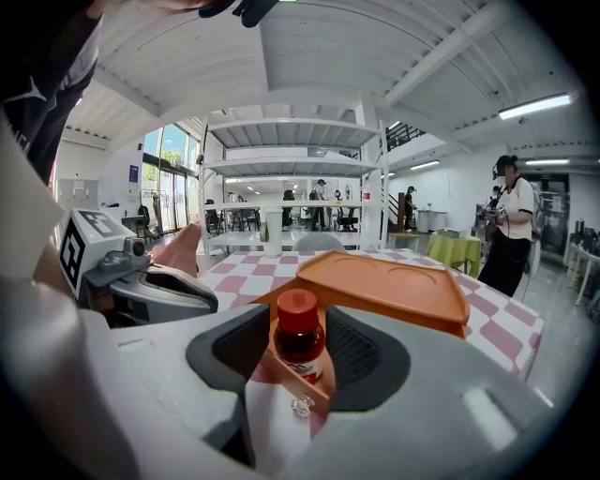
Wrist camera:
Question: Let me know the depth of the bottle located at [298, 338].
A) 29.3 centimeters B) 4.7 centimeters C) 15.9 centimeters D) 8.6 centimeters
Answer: D

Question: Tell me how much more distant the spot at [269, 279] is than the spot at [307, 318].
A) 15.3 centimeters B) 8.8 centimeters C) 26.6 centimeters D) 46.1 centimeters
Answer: C

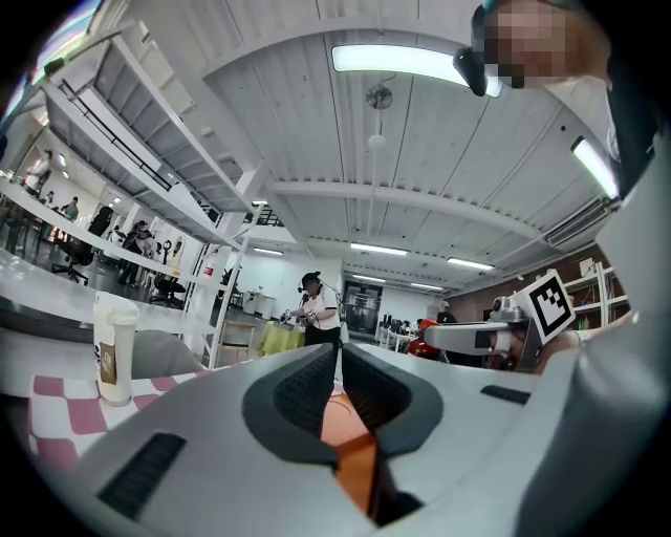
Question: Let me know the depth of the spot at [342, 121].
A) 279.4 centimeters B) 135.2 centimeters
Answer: B

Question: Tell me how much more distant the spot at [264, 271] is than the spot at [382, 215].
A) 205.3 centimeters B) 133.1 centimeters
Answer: A

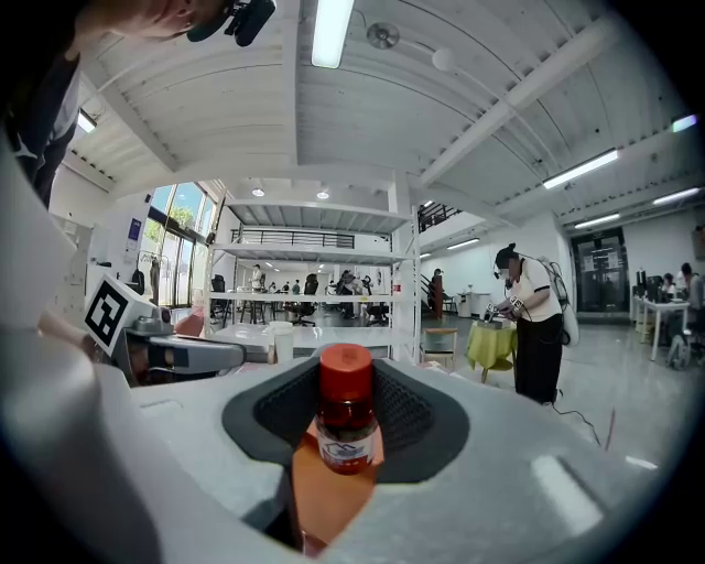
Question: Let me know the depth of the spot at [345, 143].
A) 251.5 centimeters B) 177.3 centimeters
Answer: B

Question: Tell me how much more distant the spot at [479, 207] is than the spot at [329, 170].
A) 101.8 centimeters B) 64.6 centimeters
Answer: B

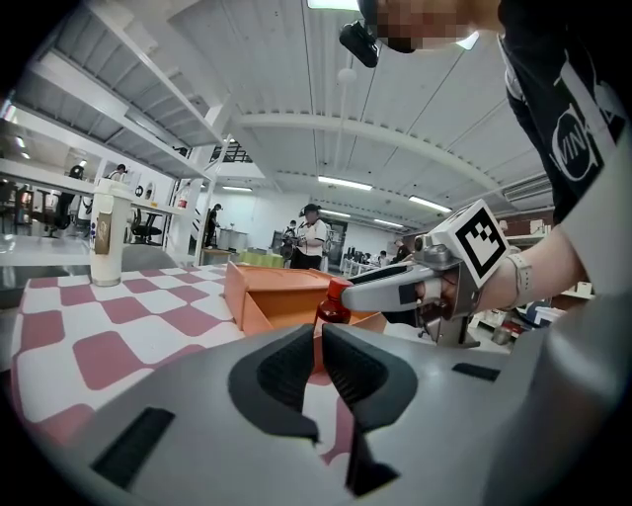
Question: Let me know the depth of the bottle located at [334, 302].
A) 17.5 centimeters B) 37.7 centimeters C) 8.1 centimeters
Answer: A

